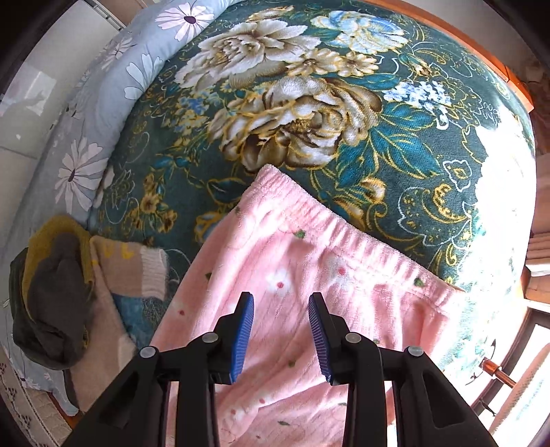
From the viewpoint of this photo, point (390, 110) is 23.8 cm away.
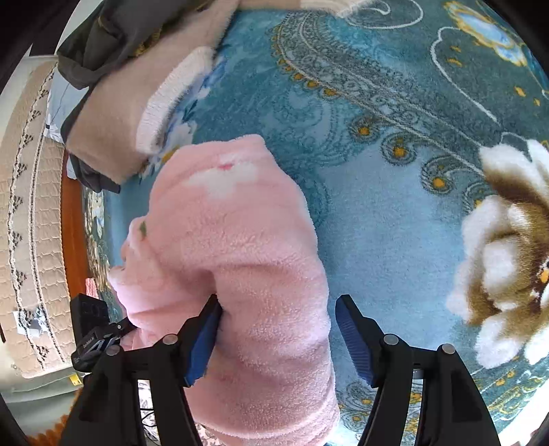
From the viewpoint of this photo, point (358, 206) is 12.2 cm away.
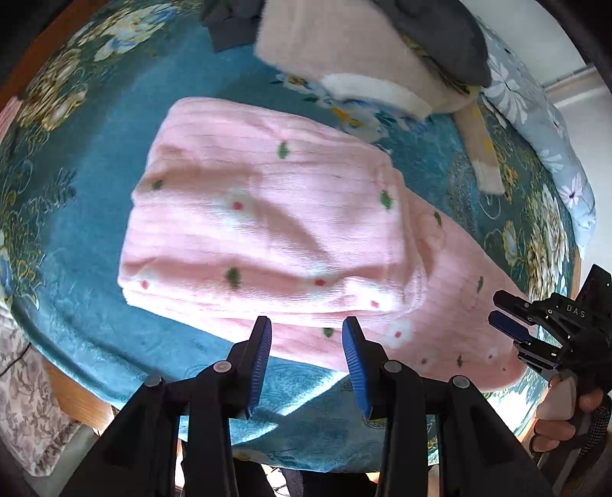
From the viewpoint of this photo, point (277, 392) is 21.4 cm away.
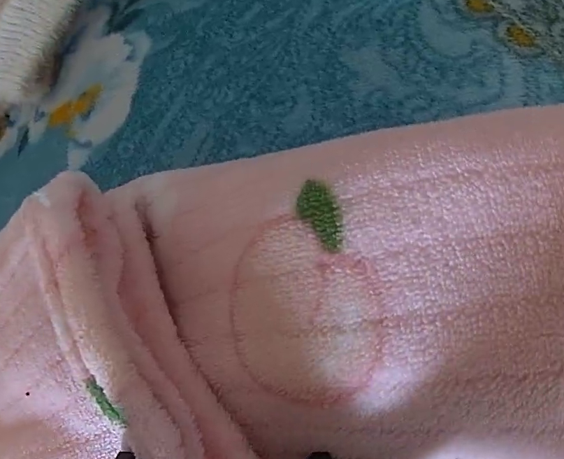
From the viewpoint of this photo, point (334, 273) is 9.8 cm away.
